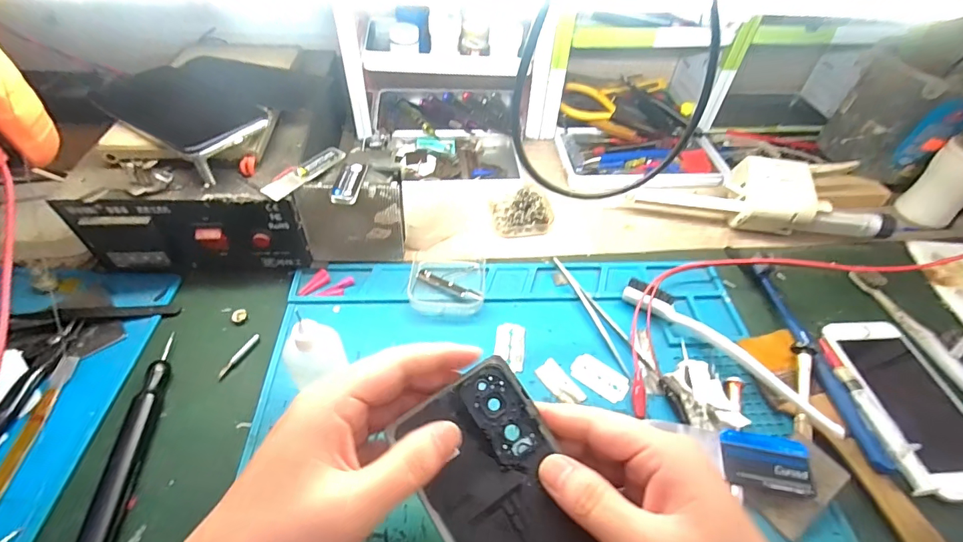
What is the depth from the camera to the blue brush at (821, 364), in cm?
34.4
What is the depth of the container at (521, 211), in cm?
45.0
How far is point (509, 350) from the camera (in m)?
0.345
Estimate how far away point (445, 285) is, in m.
0.366
